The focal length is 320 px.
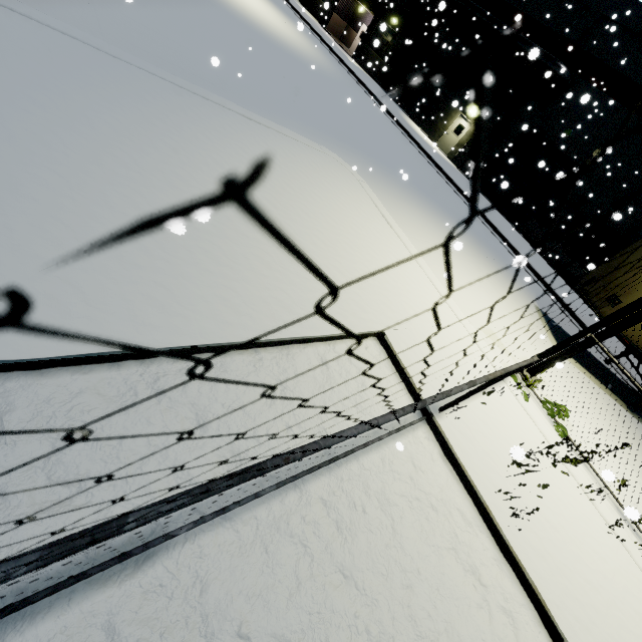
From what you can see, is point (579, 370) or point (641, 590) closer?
point (641, 590)

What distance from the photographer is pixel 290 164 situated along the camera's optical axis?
19.8 feet

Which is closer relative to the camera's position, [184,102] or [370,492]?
[370,492]

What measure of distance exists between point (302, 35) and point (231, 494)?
89.6ft

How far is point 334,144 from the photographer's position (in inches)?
377

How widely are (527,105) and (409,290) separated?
23.6m

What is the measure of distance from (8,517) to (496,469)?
4410 mm

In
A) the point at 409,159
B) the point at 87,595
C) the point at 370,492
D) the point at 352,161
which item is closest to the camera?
the point at 87,595

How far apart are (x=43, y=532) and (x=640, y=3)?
29633 mm

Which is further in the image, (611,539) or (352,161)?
(352,161)

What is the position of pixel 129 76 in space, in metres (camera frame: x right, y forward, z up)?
(-2.75, 4.62, 3.52)

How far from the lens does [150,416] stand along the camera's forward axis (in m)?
2.24

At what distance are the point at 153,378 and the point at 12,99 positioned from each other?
3.15 metres

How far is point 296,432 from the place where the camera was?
2.81 metres

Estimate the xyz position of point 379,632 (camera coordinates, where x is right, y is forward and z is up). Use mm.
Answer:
(409, 2238, -2172)

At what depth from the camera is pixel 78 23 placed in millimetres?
5285

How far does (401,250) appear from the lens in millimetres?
6633

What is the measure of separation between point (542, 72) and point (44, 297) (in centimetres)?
2720

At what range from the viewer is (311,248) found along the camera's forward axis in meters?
4.59

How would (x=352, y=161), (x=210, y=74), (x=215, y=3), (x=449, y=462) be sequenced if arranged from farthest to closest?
(x=215, y=3) > (x=352, y=161) > (x=210, y=74) > (x=449, y=462)

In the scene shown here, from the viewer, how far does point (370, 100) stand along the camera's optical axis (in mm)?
20547

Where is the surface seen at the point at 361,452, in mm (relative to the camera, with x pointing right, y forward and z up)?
(390, 3084, -1267)

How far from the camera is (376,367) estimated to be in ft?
13.2
